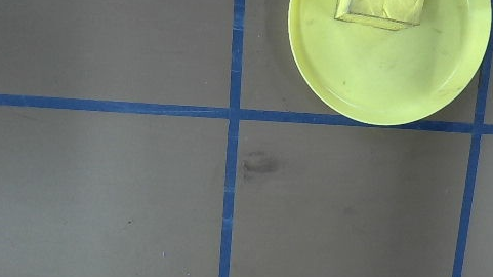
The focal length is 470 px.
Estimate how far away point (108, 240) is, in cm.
45.3
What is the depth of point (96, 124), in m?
0.433
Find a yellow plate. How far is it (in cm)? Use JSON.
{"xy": [376, 75], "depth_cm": 44.3}
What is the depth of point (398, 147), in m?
0.459
